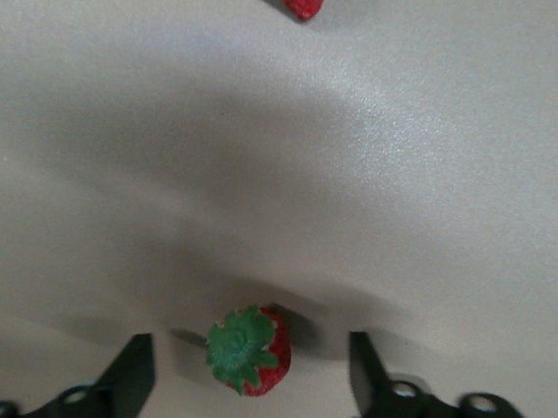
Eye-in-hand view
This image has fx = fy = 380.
Query: Please tell me the depth of the strawberry at x=251, y=351 as seen from the camera. I need it in inches.
Result: 5.2 inches or so.
Query: What depth would a depth sensor at the camera report for the surface at x=517, y=271 (inches)?
Result: It's 5.7 inches away.
Query: From where this photo was taken, how far away is the surface at x=234, y=97 (inches)?
Result: 5.2 inches, roughly.
Query: Is the surface at x=128, y=339 further away from the camera than the surface at x=422, y=80? (Y/N)
Result: Y
Query: The surface at x=442, y=253 is how far from the camera (inches)?
Result: 5.6 inches from the camera.
Query: Report the depth value at the surface at x=553, y=21. I need it in inches.
Result: It's roughly 4.9 inches from the lens.
Query: How far does the camera sit from the surface at x=26, y=201 (inches)?
Result: I'd estimate 5.6 inches.
Query: I'd like to know the distance between the surface at x=442, y=253 and the strawberry at x=251, y=351. I need it in inches.
Result: The distance is about 3.1 inches.
